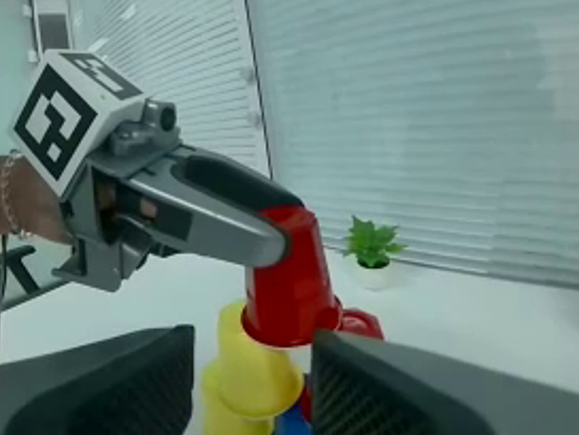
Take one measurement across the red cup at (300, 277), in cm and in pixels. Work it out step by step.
Physical span ~ 4.7 cm
Opposite edges: (250, 277), (328, 277)
Span in pixels = 328 - 250 = 78 px
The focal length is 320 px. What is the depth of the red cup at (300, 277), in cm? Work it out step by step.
Distance = focal length * physical span / span in pixels = 320 * 4.7 / 78 = 19.3 cm
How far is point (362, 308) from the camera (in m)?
0.431
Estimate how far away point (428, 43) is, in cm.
43.3
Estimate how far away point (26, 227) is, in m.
0.224
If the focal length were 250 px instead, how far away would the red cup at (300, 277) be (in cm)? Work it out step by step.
Distance = focal length * physical span / span in pixels = 250 * 4.7 / 78 = 15.1 cm
